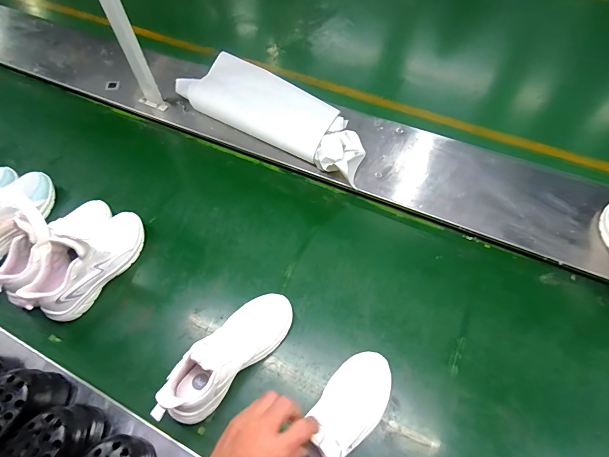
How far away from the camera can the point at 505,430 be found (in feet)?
1.823

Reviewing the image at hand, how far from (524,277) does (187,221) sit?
2.310 ft

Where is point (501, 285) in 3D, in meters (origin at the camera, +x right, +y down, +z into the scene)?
(0.384, 0.110, 0.681)

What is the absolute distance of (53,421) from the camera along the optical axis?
0.427 m

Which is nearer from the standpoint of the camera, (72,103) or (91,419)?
(91,419)

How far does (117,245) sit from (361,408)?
1.763 ft

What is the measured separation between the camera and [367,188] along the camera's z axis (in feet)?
2.529

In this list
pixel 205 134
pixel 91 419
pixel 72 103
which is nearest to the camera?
pixel 91 419

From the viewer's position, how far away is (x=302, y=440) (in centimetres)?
39.2

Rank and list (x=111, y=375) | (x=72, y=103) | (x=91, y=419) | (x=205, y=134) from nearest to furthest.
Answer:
(x=91, y=419) < (x=111, y=375) < (x=205, y=134) < (x=72, y=103)

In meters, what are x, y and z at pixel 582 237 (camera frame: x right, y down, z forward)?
(0.568, 0.019, 0.718)

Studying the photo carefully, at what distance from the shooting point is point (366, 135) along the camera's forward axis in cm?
84.4

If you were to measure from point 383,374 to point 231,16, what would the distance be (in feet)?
8.696

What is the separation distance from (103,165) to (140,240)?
28.7 cm

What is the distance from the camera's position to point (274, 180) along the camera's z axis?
2.641 feet

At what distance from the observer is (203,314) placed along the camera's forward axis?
0.650 metres

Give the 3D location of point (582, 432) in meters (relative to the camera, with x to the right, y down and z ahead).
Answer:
(0.445, 0.326, 0.563)

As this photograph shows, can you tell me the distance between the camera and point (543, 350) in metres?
0.632

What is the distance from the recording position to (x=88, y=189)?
2.633 ft

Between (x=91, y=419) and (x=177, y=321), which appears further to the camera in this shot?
(x=177, y=321)

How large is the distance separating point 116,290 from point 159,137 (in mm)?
420

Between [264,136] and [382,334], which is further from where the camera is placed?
[264,136]

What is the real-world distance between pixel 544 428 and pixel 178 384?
23.43 inches
